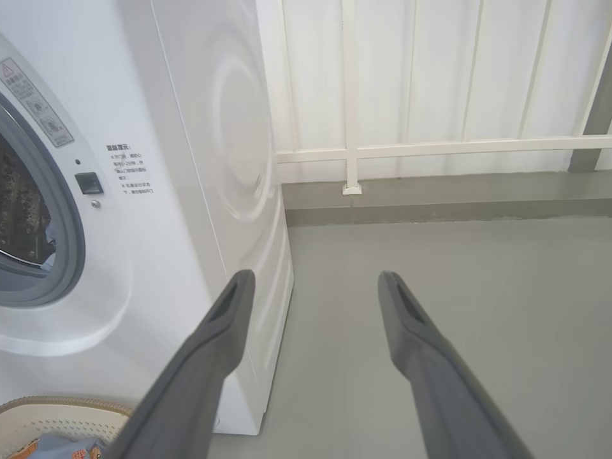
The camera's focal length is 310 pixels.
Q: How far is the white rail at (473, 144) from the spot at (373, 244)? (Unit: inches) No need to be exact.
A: 21
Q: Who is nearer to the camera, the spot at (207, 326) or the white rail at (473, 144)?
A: spot at (207, 326)
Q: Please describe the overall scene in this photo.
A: A white front-loading washing machine stands on the left of a smooth grey floor, with a basket holding fabric in front of it. A pale railing runs along a low ledge at the back, and two grey gripper fingers extend into view from the bottom.
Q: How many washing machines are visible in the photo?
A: There is one washing machine visible.
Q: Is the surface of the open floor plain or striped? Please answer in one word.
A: Plain
